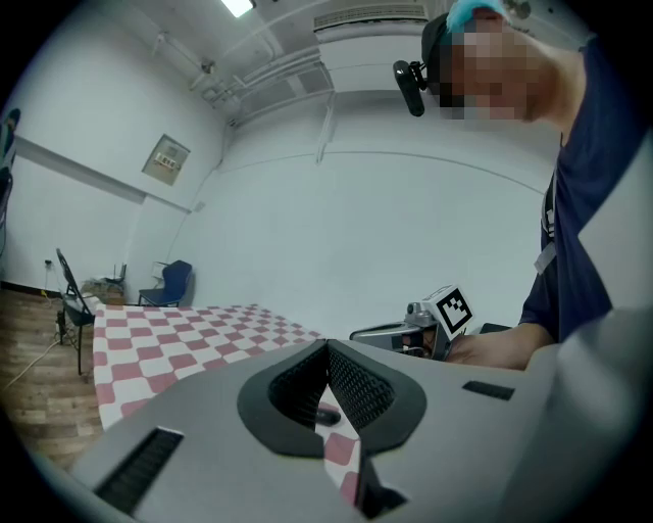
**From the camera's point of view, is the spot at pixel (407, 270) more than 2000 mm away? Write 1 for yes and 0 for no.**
0

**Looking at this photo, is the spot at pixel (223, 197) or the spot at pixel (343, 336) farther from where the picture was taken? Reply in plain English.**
The spot at pixel (223, 197) is deeper.

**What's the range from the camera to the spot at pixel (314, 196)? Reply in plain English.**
1048 mm.

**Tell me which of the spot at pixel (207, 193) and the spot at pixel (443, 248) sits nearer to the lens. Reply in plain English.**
The spot at pixel (443, 248).

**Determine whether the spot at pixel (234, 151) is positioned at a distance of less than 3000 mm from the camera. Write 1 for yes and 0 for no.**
1

